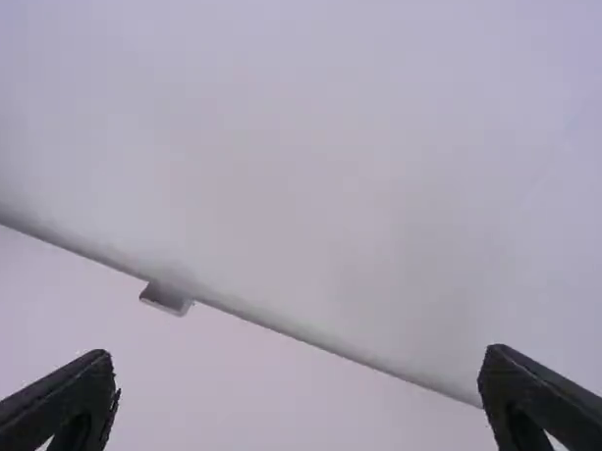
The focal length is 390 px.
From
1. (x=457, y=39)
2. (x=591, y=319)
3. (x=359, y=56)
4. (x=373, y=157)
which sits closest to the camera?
(x=457, y=39)

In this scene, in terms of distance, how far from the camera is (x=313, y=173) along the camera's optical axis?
1.263 ft

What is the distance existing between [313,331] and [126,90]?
36.2 centimetres

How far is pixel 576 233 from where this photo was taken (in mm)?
346

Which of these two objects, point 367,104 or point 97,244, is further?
point 97,244

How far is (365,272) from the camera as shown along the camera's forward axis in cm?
43.4

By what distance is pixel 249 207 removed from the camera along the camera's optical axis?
1.411 feet

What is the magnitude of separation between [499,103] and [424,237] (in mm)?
142

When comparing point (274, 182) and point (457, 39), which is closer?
point (457, 39)

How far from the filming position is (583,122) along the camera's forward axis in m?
0.30

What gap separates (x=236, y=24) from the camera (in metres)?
0.33

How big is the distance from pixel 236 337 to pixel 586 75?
1.420ft

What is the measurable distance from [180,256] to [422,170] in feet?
1.06

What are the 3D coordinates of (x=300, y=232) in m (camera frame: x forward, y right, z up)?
(0.430, -0.001, -0.008)

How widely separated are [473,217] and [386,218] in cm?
8.1

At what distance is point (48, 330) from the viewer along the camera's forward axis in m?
0.43

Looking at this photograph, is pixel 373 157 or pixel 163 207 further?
pixel 163 207

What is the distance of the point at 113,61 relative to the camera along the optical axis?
0.38 m

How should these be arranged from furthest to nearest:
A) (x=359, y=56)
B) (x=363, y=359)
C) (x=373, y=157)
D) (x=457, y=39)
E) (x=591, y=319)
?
(x=363, y=359) → (x=591, y=319) → (x=373, y=157) → (x=359, y=56) → (x=457, y=39)

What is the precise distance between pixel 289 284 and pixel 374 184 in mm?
176

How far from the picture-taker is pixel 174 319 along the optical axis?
48.2 cm

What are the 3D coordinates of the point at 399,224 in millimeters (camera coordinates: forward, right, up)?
(390, 99, 1)

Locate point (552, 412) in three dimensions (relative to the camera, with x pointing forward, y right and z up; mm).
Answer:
(69, 45, -34)
